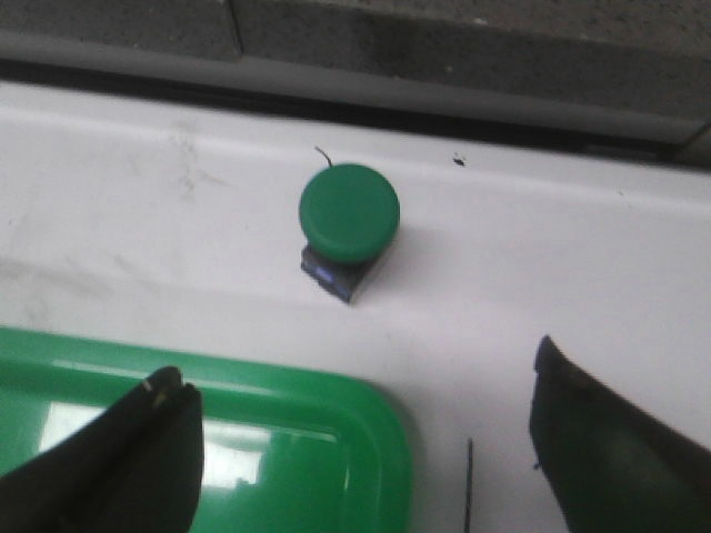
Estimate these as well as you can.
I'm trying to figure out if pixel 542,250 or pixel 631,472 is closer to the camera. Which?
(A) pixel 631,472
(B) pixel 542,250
(A) pixel 631,472
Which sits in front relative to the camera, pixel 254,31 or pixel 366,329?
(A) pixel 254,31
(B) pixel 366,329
(A) pixel 254,31
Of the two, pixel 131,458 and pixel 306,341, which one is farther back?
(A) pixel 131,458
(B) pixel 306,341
(B) pixel 306,341
